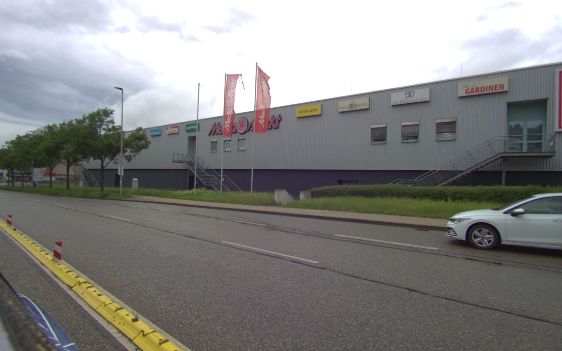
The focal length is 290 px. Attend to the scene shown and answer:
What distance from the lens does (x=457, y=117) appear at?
73.9 ft

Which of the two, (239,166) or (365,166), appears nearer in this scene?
(365,166)

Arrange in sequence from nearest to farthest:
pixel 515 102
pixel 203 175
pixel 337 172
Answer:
pixel 515 102 → pixel 337 172 → pixel 203 175

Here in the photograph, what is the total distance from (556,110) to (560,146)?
2.30m

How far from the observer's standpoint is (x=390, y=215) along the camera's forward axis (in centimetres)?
1373

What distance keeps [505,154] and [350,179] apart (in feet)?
39.8

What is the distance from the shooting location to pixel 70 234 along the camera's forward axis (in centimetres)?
831

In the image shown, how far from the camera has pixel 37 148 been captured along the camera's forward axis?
39735 mm

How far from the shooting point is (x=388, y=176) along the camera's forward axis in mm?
25817

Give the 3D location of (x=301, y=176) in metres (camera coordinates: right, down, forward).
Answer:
(2.63, 0.17, 31.37)

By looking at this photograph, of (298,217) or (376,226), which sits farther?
(298,217)

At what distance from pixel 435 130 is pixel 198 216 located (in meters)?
19.7

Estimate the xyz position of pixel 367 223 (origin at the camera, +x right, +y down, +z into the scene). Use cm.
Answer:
(373, 198, 1198)

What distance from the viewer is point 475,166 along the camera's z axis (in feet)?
71.3

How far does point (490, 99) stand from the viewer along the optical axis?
837 inches

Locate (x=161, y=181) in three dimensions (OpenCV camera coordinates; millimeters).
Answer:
(-19071, 1080, 48312)

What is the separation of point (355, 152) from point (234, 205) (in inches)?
524

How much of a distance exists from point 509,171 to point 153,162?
1857 inches

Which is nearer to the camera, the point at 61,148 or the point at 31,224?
the point at 31,224

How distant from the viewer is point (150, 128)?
5033 centimetres

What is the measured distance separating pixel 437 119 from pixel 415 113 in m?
1.81

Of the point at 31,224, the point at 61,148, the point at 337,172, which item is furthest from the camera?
the point at 61,148

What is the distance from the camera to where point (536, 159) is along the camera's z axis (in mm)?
19655
